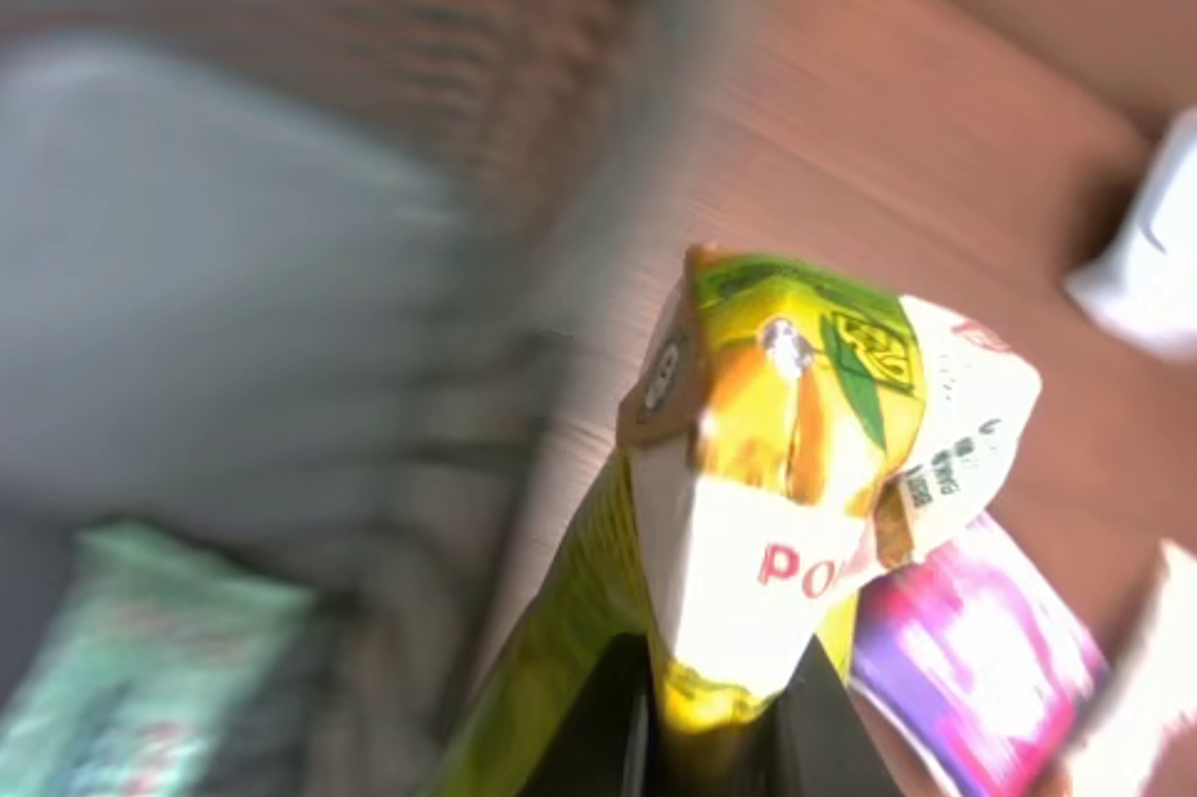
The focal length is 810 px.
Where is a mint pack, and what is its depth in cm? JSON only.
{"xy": [127, 684], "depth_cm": 35.0}
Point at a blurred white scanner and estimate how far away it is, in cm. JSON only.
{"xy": [1185, 234], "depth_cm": 52.7}
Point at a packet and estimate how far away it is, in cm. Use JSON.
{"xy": [788, 477], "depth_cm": 6.8}
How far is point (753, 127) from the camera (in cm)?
51.2
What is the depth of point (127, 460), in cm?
36.6
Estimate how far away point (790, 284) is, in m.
0.078
